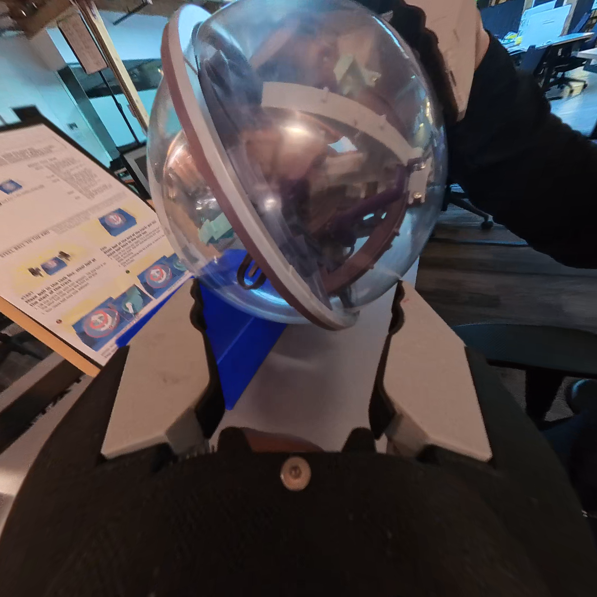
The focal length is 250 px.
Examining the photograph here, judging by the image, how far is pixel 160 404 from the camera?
67mm

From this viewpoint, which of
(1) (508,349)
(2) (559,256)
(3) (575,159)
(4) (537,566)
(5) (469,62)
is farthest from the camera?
(1) (508,349)

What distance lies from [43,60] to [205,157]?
8.293m

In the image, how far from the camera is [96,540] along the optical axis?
0.042 m

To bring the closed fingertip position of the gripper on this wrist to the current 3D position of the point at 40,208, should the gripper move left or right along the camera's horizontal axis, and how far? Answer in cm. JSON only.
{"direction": "left", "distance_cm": 44.3}

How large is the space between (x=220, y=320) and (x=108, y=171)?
0.385 meters

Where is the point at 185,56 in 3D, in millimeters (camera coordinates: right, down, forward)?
(-34, -74, 76)

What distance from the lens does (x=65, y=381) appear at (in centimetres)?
51.5

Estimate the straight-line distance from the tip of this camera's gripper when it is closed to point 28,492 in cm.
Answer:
12.7

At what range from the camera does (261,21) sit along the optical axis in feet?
0.278

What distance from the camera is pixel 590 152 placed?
224 millimetres

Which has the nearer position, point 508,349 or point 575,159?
point 575,159

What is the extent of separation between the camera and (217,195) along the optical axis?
0.238 feet

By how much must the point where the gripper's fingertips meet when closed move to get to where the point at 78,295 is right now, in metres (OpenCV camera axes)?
(-0.371, 0.010, 0.270)

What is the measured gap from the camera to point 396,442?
0.225 feet

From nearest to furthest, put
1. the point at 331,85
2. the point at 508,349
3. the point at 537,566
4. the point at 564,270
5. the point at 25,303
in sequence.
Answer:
the point at 537,566 → the point at 331,85 → the point at 25,303 → the point at 508,349 → the point at 564,270

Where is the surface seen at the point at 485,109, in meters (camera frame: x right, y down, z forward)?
(0.161, -0.163, 0.215)

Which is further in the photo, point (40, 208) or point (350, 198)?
point (40, 208)

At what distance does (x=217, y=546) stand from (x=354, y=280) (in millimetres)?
80

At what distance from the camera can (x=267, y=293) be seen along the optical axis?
100mm

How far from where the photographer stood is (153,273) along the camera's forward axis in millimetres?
508

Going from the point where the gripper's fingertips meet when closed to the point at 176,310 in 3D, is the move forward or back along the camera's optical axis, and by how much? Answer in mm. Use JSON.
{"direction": "back", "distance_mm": 52}

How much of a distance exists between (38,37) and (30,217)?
7.811 m

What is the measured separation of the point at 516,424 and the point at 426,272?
180.1 cm

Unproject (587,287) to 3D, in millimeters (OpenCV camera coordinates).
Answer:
(1508, -56, 1307)

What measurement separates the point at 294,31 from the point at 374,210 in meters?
0.065

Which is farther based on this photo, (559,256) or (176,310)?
(559,256)
